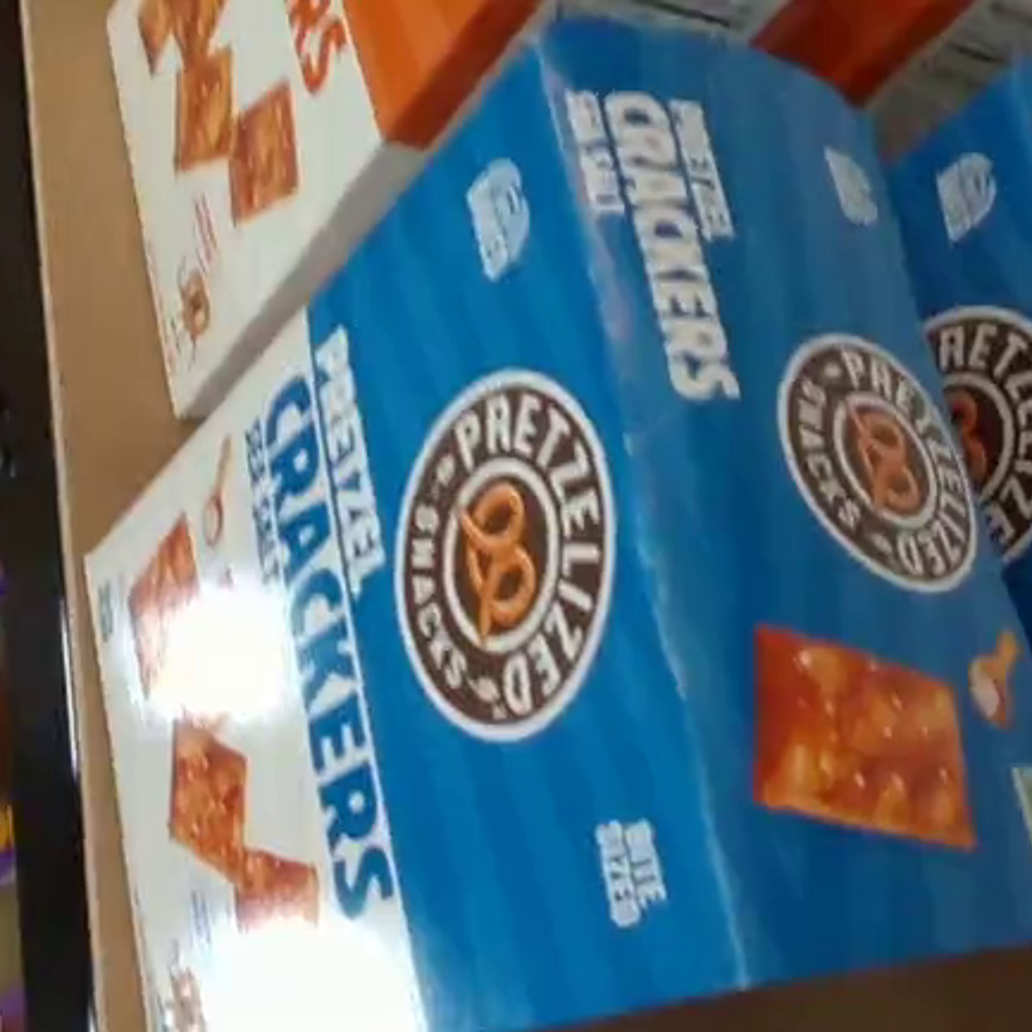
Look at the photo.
Estimate the real-world distance between the round dark logo located at 506,518 and the blue box located at 561,632.
[A] 4.3 centimeters
[B] 2.3 centimeters
[B]
The blue box located at 561,632 width?
[A] 13.8 centimeters
[B] 20.1 centimeters
[A]
